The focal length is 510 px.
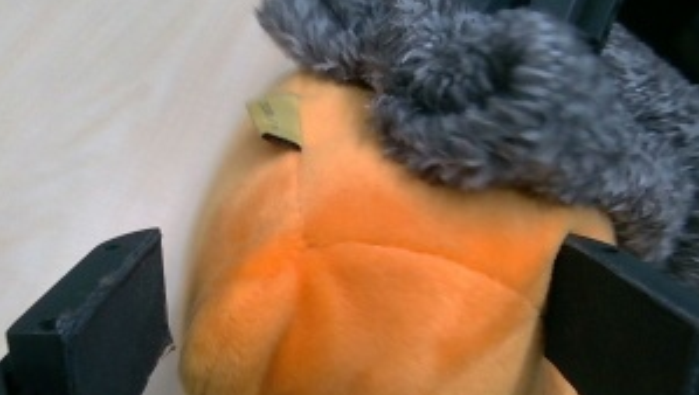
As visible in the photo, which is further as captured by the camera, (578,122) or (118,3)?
(118,3)

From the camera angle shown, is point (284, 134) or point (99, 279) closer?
point (99, 279)

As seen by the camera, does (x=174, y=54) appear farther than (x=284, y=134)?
Yes

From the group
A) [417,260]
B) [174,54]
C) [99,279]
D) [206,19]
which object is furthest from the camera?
[206,19]

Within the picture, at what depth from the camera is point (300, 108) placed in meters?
0.12

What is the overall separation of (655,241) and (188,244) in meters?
0.16

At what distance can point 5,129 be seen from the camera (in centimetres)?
23.7

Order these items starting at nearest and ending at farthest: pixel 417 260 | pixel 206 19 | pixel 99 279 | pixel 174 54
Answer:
1. pixel 99 279
2. pixel 417 260
3. pixel 174 54
4. pixel 206 19

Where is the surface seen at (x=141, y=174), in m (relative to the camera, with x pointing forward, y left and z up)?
(0.230, 0.097, 0.011)

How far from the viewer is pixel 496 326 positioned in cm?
9.8

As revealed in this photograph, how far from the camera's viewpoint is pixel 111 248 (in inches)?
3.40

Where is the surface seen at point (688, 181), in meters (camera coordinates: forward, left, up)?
(0.132, -0.083, 0.004)

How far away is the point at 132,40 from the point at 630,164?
0.909ft

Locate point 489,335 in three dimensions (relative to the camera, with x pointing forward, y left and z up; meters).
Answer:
(0.096, -0.026, -0.026)

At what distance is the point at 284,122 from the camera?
11.2 cm

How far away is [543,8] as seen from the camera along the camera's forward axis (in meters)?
0.11

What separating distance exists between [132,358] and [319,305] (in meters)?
0.03

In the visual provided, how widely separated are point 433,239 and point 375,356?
0.03 meters

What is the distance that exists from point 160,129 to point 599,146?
207 mm

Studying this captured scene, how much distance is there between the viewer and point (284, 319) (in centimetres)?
9.2

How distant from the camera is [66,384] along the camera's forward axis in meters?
0.06

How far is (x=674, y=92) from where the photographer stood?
0.448 feet

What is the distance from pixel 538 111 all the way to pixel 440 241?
0.03 m
